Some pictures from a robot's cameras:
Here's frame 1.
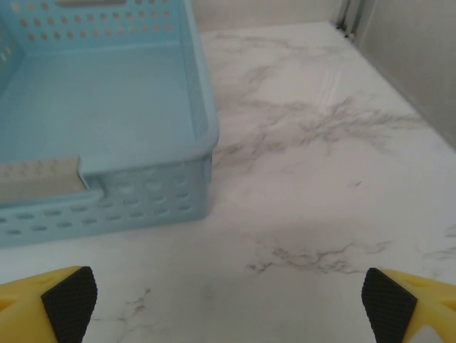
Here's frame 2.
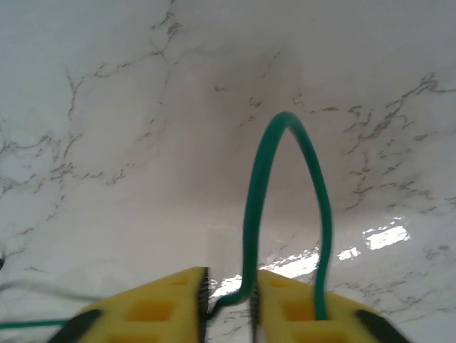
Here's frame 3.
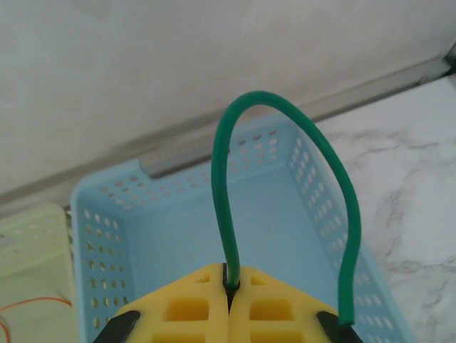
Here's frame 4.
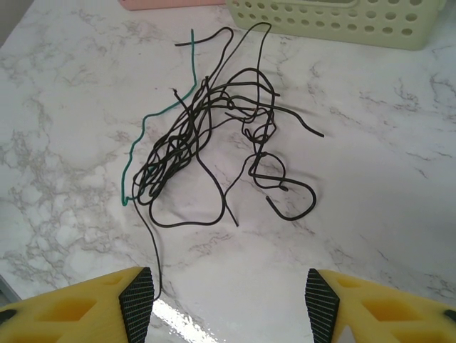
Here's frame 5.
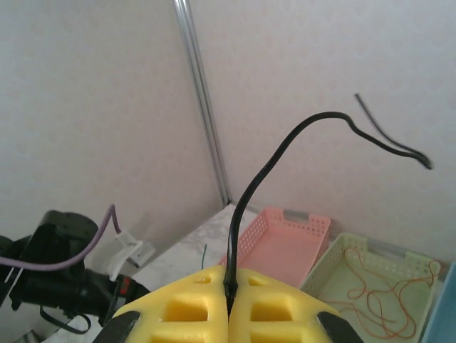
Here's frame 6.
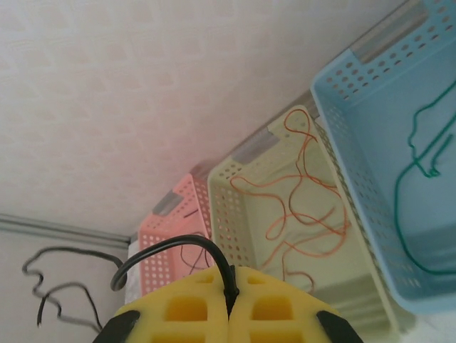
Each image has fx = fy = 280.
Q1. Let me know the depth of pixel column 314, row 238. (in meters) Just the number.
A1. 0.395

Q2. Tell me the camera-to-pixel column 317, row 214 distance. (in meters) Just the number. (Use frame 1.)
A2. 0.205

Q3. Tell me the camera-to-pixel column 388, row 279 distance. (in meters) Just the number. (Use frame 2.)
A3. 0.111

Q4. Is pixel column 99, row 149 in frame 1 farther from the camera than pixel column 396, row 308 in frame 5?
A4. no

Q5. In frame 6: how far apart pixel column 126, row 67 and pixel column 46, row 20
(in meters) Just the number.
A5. 0.096

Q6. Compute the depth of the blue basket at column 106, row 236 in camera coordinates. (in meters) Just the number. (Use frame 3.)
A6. 0.262

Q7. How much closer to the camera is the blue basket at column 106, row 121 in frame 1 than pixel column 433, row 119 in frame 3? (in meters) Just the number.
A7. 0.051

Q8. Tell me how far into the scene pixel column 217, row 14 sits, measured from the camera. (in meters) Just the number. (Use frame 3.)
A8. 0.210

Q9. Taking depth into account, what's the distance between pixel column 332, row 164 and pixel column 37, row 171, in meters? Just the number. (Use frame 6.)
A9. 0.539

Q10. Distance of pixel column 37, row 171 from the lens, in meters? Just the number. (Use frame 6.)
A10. 0.542

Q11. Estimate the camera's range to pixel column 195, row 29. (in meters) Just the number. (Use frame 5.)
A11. 0.858

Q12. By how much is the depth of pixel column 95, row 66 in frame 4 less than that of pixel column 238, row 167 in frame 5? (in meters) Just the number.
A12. 0.614

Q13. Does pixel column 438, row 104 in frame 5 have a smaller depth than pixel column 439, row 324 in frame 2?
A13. no

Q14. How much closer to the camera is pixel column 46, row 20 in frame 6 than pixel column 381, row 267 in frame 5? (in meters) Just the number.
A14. 0.354

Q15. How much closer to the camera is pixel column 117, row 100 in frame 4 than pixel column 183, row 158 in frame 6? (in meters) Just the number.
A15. 0.205

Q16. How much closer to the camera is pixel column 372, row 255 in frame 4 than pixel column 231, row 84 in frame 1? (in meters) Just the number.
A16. 0.102

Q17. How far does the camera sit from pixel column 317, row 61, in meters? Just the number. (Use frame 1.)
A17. 0.343

